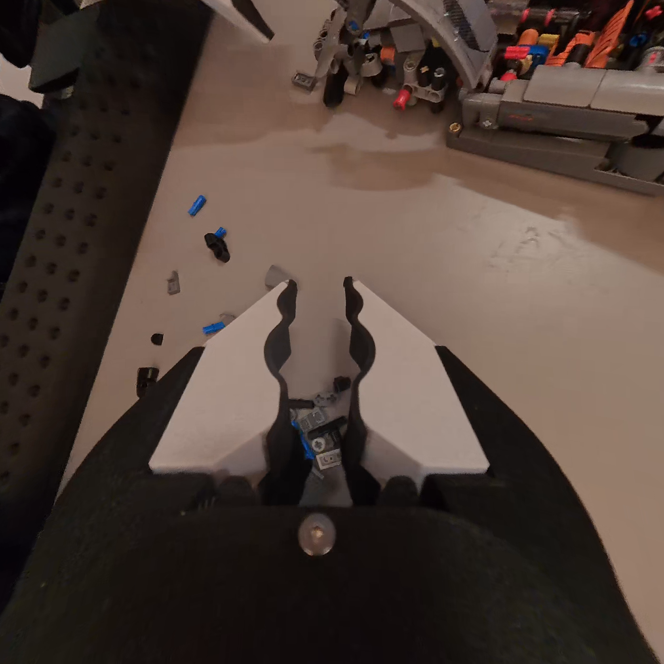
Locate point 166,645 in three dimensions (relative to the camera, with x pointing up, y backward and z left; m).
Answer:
(-0.038, -0.041, 0.020)

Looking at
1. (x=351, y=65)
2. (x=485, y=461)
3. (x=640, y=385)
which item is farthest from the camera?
(x=351, y=65)

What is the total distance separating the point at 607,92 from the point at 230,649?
0.19m

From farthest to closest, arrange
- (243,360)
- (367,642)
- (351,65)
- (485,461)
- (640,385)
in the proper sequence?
(351,65) > (640,385) > (243,360) > (485,461) > (367,642)

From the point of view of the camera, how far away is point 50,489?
23.2cm

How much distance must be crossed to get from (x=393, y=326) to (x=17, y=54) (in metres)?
0.33

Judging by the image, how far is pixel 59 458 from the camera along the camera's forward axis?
0.760 ft

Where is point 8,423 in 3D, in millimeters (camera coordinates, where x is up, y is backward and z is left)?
(-65, -227, 235)

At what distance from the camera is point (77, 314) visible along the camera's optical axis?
22.0 cm

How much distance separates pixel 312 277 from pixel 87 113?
0.734 ft

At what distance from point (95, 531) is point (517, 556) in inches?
2.63

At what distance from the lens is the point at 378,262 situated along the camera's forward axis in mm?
187

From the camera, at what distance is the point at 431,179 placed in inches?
7.15

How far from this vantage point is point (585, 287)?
160 mm

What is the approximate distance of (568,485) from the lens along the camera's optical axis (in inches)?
2.51

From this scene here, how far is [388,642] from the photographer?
0.04m

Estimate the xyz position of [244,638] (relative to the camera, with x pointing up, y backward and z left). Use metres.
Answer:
(-0.038, -0.042, 0.011)

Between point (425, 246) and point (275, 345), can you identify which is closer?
point (275, 345)

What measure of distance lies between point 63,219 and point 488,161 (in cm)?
29.2

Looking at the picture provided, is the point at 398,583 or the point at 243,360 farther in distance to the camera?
the point at 243,360

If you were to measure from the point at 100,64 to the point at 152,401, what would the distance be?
305mm

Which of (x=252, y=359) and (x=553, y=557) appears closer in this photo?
(x=553, y=557)

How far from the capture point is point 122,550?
0.160 feet
